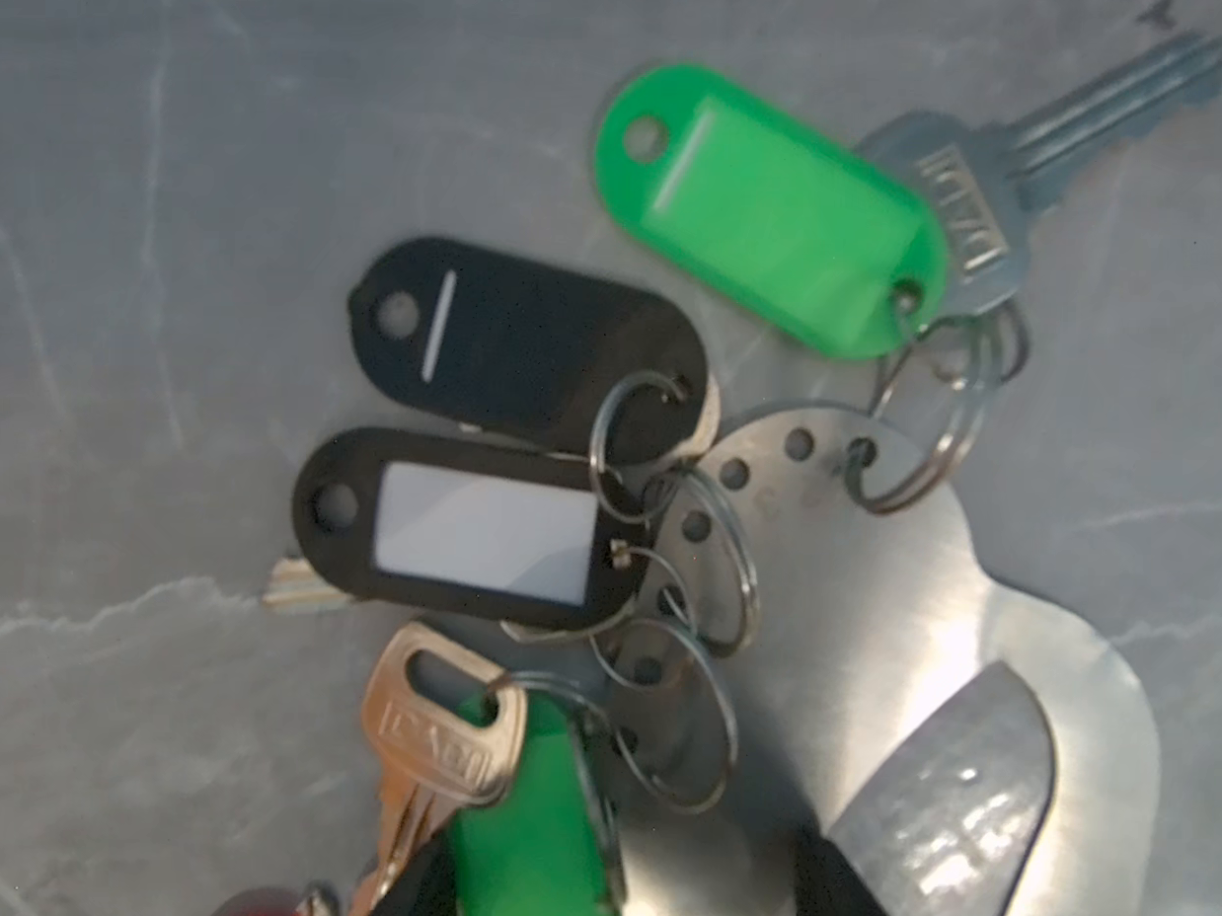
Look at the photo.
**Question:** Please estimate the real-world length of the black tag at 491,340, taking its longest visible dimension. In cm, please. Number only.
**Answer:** 5.0

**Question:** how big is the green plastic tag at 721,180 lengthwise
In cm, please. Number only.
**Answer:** 5.0

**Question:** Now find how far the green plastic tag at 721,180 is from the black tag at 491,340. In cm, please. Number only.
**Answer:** 3.6

